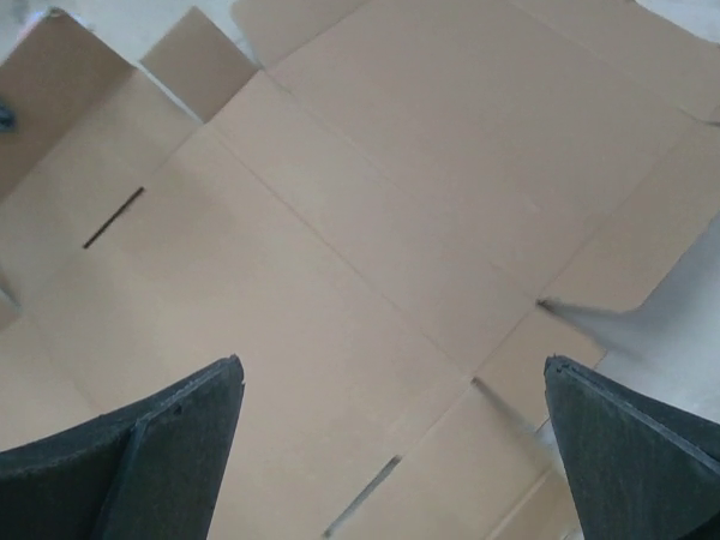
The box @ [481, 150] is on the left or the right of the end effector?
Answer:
Right.
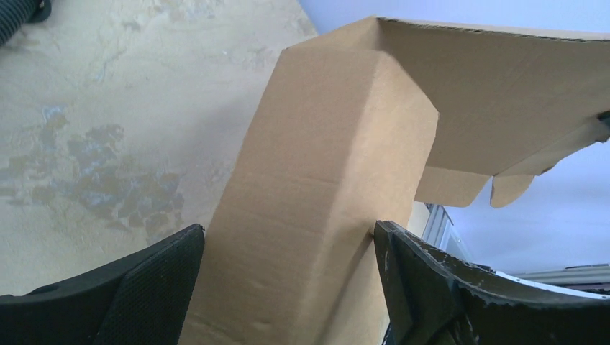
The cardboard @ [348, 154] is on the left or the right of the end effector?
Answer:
Right.
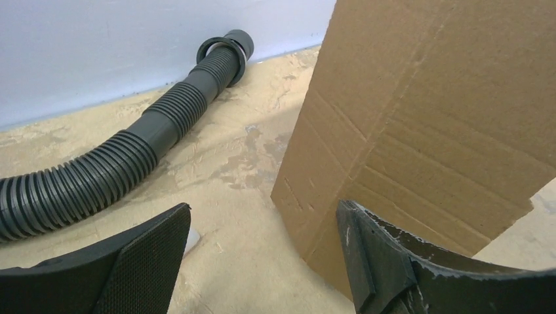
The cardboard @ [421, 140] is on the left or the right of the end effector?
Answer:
Right.
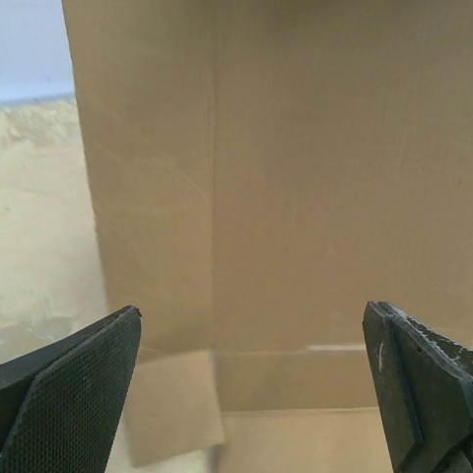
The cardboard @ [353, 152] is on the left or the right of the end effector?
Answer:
Right.
